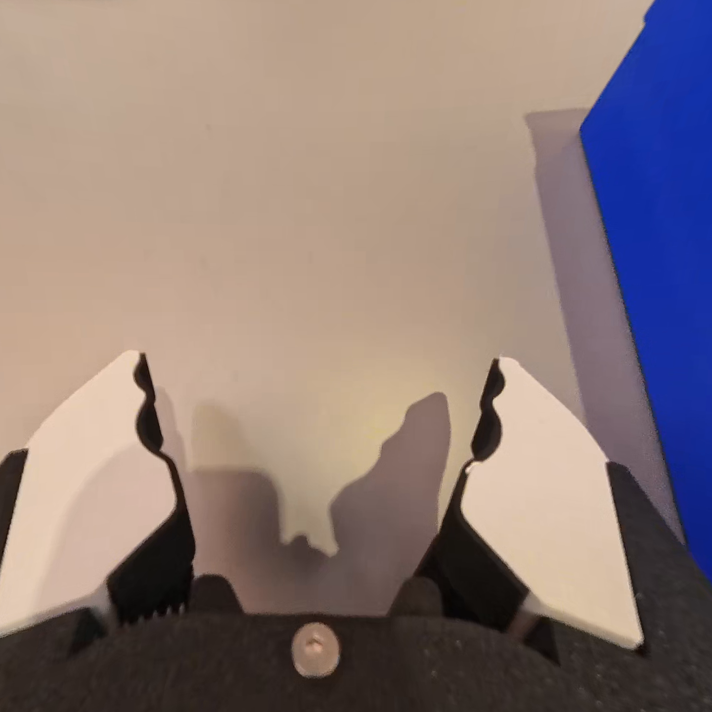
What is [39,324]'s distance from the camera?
0.168 meters

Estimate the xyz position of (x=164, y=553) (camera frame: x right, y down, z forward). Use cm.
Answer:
(-3.3, 3.4, 6.3)

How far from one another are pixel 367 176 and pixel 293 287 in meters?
0.071

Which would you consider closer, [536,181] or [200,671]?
[200,671]

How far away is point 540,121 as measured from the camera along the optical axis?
0.229 meters

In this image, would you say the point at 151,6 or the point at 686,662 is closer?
the point at 686,662

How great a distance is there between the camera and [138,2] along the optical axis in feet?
0.735

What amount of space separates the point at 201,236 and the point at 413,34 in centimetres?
16.8

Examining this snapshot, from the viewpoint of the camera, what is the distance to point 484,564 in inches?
2.58

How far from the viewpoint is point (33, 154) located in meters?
0.191

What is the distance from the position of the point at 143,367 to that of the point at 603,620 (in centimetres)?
11.2

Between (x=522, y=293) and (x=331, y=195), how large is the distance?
0.105 metres

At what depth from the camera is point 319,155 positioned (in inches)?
8.23

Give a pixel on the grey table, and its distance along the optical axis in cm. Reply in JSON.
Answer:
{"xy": [255, 157], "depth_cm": 20.5}

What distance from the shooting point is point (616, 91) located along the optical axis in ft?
0.650

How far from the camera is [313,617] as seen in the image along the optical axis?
0.050 m

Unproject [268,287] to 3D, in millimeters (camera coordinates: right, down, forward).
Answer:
(-43, -32, 186)

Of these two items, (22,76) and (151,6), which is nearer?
(22,76)
